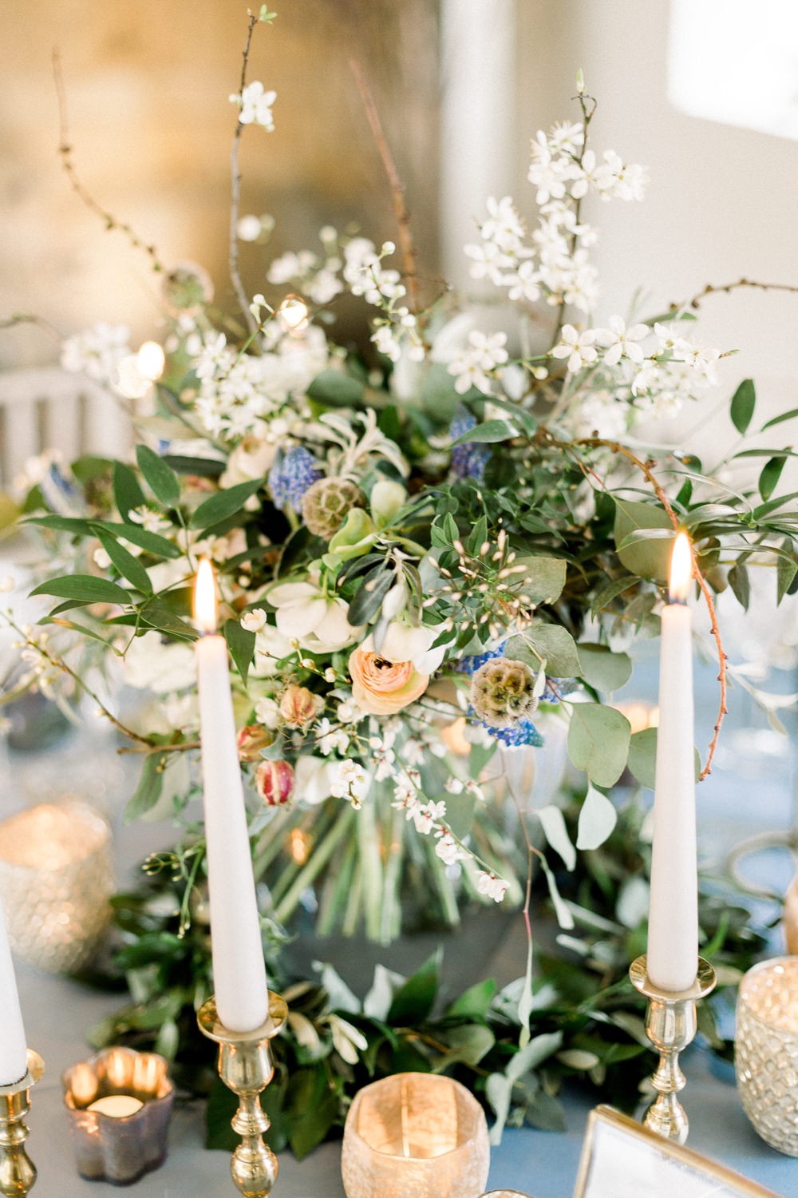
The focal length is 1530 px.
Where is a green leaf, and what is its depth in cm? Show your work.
Location: (83, 589)
Opposite edges: (33, 587), (129, 596)
Size in the image = √((129 - 33)² + (596 - 587)²) = 96 px
Real size ≈ 5.1 cm
Distance = focal length × real size / size in the image = 1530 × 5.1 / 96 = 81.3 cm
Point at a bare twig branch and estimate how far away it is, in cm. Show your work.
Location: (237, 196)
Opposite edges: (251, 13), (251, 335)
Size in the image = 335 - 13 = 322 px
Real size ≈ 19.9 cm
Distance = focal length × real size / size in the image = 1530 × 19.9 / 322 = 94.6 cm
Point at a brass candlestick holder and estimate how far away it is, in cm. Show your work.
Location: (670, 1042)
Opposite edges: (665, 1138), (699, 958)
Size in the image = √((699 - 665)² + (1138 - 958)²) = 183 px
Real size ≈ 8.7 cm
Distance = focal length × real size / size in the image = 1530 × 8.7 / 183 = 72.7 cm
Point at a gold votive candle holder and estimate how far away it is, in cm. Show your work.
Location: (119, 1131)
Opposite edges: (115, 1184), (122, 1049)
Size in the image = √((122 - 115)² + (1184 - 1049)²) = 135 px
Real size ≈ 7.6 cm
Distance = focal length × real size / size in the image = 1530 × 7.6 / 135 = 86.1 cm
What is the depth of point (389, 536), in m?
0.849
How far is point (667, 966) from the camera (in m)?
0.720
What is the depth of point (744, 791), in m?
1.276
